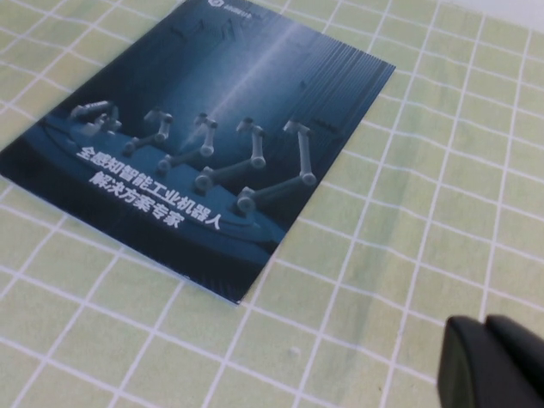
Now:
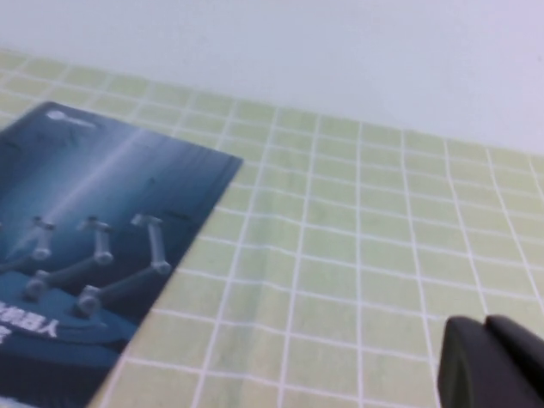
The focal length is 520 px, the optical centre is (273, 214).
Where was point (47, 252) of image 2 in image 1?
[211, 150]
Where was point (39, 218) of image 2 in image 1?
[204, 115]
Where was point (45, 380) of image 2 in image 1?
[210, 269]
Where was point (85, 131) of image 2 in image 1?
[244, 21]
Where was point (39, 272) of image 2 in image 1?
[205, 168]
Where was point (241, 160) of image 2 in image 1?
[392, 67]
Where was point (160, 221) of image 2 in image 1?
[308, 130]
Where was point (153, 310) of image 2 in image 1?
[299, 219]
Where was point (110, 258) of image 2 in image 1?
[263, 162]
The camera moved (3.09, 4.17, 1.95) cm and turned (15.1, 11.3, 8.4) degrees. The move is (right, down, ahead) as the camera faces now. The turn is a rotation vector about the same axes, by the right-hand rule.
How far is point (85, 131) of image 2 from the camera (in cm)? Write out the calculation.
In image 1: (244, 21)
Lens distortion: small
Corrected for the turn = (244, 21) rotated by (-15.1, -11.3, -8.4) degrees = (125, 176)
Parallax in y = 176 - 131 = 45 px
Pixels from centre = 176 - 214 = -38 px
Depth = (focal length * move down - pixels from centre * move ahead) / parallax = (520 * 4.17 - (-38) * 1.95) / 45 = (2168.4 - (-74.1)) / 45 = 2242.5 / 45 = 49.8 cm
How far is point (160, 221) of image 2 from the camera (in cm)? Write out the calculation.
In image 1: (308, 130)
Lens distortion: small
Corrected for the turn = (308, 130) rotated by (-15.1, -11.3, -8.4) degrees = (202, 271)
Parallax in y = 271 - 221 = 50 px
Pixels from centre = 271 - 214 = 57 px
Depth = (focal length * move down - pixels from centre * move ahead) / parallax = (520 * 4.17 - 57 * 1.95) / 50 = (2168.4 - 111.15) / 50 = 2057.25 / 50 = 41.1 cm
